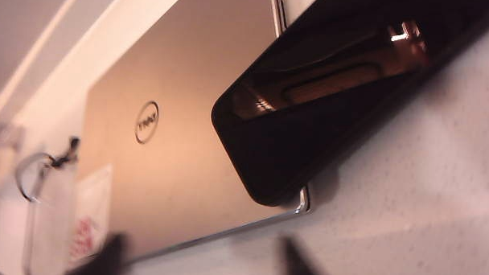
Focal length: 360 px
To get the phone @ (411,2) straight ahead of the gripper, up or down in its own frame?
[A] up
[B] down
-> A
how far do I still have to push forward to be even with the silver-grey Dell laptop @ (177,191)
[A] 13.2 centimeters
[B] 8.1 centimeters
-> A
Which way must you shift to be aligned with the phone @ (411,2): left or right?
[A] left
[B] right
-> B
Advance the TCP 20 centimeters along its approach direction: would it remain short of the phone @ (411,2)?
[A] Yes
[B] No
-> B
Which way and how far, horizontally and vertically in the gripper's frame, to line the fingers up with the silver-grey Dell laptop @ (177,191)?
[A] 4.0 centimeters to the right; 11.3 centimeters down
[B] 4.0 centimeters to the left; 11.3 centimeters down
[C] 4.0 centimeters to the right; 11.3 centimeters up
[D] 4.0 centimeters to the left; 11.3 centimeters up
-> B
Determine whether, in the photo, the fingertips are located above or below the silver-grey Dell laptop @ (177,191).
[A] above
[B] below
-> B
